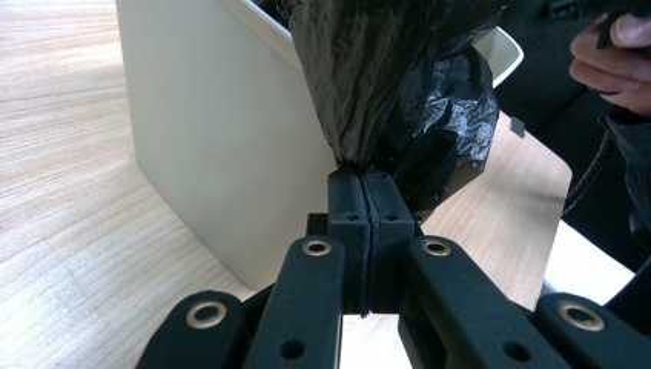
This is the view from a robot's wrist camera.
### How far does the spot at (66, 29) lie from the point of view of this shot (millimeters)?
Roughly 259 mm.

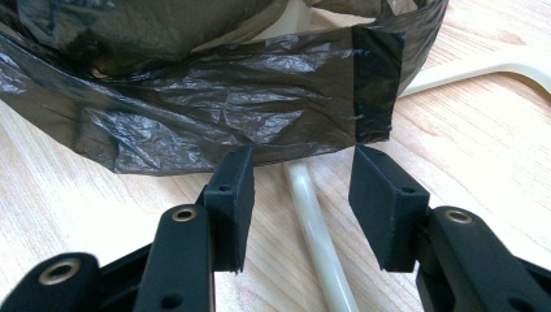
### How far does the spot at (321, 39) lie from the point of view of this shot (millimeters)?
Roughly 91 mm.

